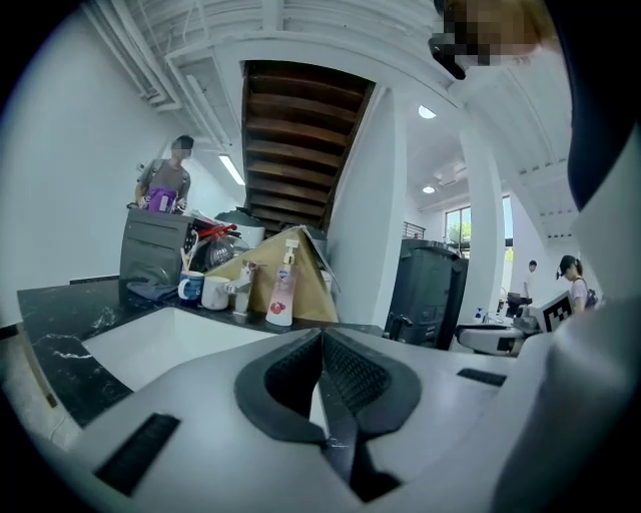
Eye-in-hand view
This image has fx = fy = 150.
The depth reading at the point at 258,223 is 1.4 m.
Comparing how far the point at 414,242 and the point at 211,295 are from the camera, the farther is the point at 414,242.
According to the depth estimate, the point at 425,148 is 2.7 m from the camera.
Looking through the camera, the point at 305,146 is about 1.6 m away.
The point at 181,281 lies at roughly 0.3 m from the camera.
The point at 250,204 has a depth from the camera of 2.2 m.
